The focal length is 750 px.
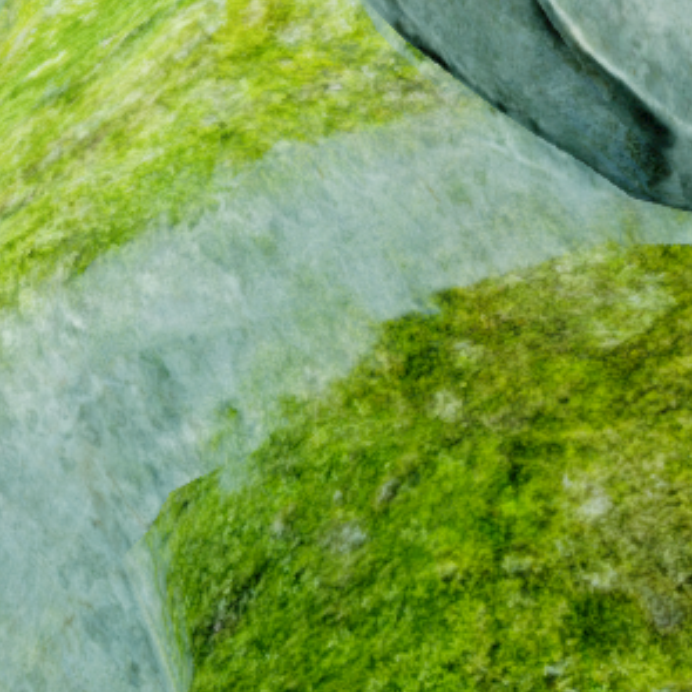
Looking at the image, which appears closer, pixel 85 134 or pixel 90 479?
pixel 90 479

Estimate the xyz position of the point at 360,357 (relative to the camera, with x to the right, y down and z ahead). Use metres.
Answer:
(0.03, 0.02, 2.26)

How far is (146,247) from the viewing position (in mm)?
2235

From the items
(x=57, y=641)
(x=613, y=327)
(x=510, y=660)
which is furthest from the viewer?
(x=57, y=641)

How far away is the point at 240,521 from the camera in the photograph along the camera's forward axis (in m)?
2.11

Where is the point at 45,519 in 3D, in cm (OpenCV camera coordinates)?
(-96, 54, 237)

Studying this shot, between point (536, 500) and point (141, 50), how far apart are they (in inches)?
96.4

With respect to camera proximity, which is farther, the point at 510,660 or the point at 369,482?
the point at 369,482

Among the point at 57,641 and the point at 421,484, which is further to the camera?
the point at 57,641

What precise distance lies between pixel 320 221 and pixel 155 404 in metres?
0.75

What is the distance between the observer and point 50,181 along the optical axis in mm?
2649

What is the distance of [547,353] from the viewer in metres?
2.11

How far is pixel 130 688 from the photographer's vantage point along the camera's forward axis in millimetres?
2544

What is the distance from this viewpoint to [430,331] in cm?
228

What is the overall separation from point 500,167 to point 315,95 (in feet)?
2.18

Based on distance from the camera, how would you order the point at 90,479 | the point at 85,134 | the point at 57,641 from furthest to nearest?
1. the point at 85,134
2. the point at 57,641
3. the point at 90,479

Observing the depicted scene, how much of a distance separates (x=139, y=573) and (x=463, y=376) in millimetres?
1159

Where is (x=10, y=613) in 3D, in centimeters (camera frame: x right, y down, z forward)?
(-109, 85, 245)

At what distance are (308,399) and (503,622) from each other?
0.80 m

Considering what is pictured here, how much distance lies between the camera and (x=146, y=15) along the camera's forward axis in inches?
133

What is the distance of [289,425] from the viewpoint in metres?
2.19

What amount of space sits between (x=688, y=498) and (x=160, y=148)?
1.85m

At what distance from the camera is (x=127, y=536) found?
2371mm
